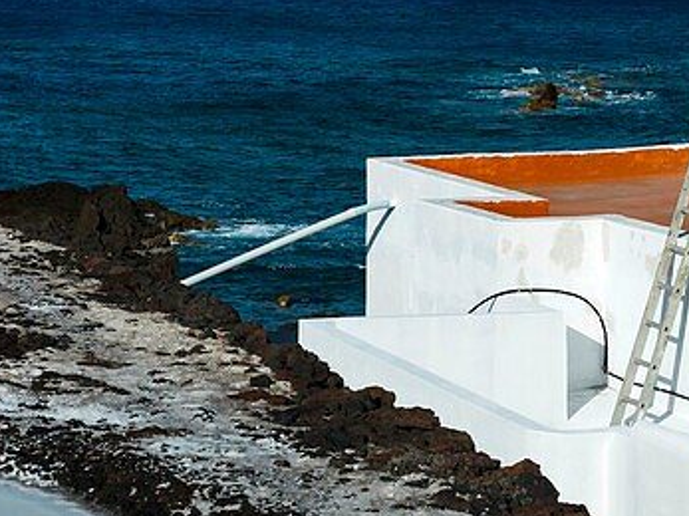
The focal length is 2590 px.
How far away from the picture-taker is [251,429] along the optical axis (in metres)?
15.5

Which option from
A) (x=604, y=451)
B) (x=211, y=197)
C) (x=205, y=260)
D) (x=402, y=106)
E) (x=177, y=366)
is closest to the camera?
(x=604, y=451)

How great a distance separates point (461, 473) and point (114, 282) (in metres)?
7.71

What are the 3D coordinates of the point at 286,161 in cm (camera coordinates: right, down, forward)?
(-120, -202, 5454)

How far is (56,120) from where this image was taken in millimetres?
63651

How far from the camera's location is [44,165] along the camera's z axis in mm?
55031

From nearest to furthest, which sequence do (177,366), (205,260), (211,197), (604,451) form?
(604,451) < (177,366) < (205,260) < (211,197)

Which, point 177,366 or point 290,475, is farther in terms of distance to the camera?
point 177,366

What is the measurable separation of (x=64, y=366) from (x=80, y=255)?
5.08 metres

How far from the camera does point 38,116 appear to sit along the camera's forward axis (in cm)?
6445

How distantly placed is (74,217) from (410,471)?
1786 centimetres

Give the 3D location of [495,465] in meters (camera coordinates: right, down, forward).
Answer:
(0.83, 1.14, 14.19)

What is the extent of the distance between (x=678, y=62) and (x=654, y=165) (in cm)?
5530

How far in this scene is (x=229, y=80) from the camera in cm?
7303

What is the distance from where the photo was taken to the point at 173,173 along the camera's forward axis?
52.6m

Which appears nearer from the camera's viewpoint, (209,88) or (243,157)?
(243,157)

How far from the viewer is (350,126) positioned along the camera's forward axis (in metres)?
61.6

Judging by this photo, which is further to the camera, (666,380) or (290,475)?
(666,380)

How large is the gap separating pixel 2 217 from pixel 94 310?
7.66 metres

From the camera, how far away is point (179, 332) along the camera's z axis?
1871 cm

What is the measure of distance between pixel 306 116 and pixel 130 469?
49.0 metres

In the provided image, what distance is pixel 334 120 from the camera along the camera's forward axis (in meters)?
62.8

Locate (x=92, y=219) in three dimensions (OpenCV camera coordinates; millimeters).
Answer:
(-2977, -459, 31046)
